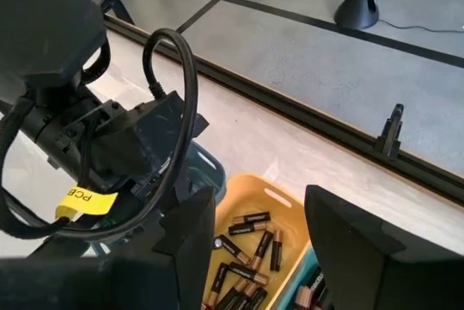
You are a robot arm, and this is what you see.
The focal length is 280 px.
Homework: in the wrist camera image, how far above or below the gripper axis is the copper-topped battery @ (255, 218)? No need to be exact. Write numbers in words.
one hundred twenty-three millimetres down
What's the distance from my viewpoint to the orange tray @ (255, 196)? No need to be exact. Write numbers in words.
three hundred twenty millimetres
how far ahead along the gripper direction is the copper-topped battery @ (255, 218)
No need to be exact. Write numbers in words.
one hundred seventy-five millimetres
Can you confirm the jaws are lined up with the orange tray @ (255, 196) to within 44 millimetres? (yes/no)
no
